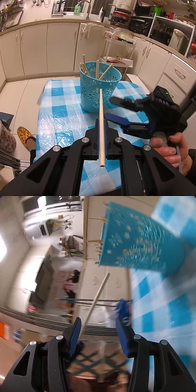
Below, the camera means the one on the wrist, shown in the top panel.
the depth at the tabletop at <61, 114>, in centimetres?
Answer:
32.1
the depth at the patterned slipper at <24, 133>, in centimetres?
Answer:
48.2
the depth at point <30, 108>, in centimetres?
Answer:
77.7
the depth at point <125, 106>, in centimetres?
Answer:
16.4
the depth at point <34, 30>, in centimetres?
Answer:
66.0
